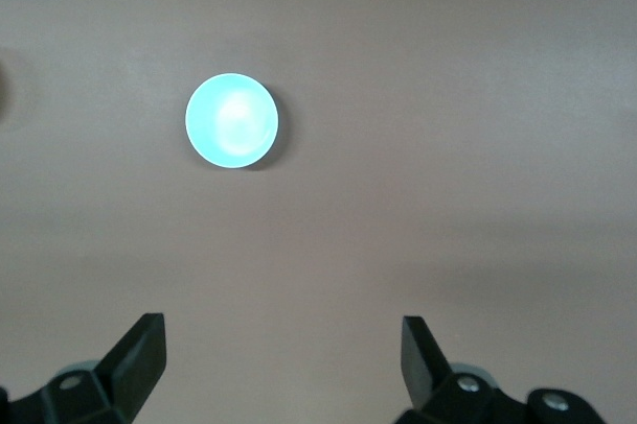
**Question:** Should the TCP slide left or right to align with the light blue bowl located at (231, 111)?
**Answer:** left

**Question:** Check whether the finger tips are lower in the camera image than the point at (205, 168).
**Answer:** yes

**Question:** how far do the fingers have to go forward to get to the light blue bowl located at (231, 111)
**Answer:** 15.9 in

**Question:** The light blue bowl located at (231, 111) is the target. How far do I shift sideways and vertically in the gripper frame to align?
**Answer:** 3.9 in left / 4.1 in up

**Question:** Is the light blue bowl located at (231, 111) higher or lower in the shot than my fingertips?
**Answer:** higher

